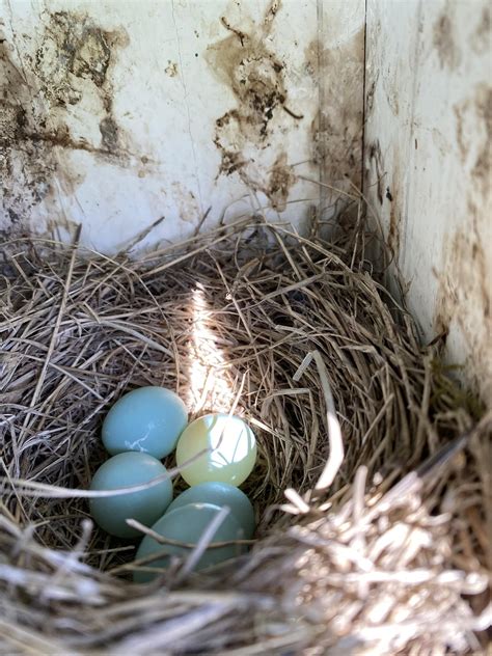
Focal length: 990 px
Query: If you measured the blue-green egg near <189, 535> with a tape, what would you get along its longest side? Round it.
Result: approx. 2 centimetres
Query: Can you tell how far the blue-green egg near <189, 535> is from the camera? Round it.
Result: approx. 17 centimetres
